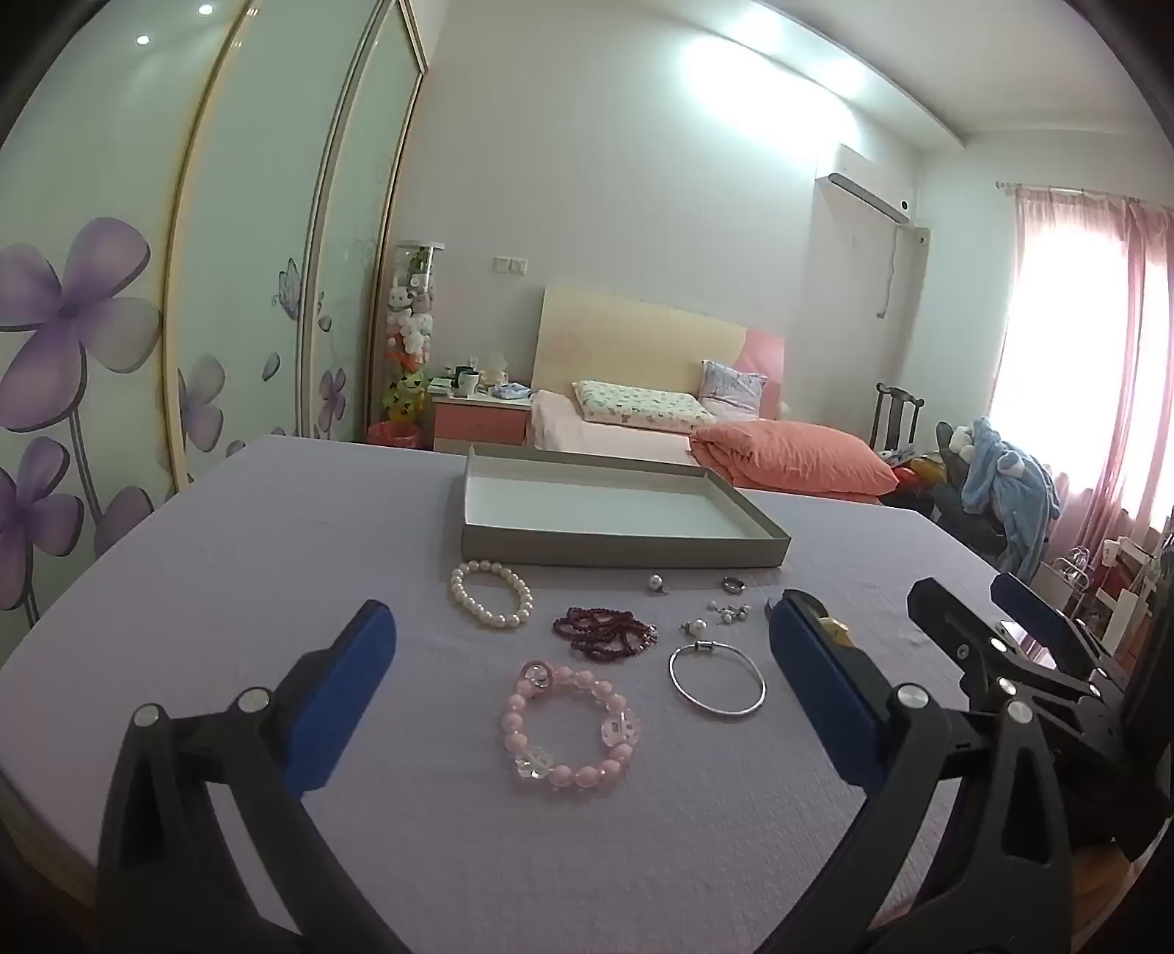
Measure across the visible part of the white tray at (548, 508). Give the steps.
True span ≈ 34.3 cm
Opposite edges: (464, 501), (777, 526)
Span in the image = √((777 - 464)² + (526 - 501)²) = 314 px
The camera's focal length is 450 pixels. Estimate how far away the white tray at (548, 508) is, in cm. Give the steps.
Depth = focal length · true span / span in the image = 450 · 34.3 / 314 = 49.2 cm
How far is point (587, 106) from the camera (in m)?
1.835
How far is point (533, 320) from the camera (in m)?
2.260
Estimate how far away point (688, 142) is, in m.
1.993
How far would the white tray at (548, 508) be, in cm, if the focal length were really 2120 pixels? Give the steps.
Depth = focal length · true span / span in the image = 2120 · 34.3 / 314 = 231.6 cm
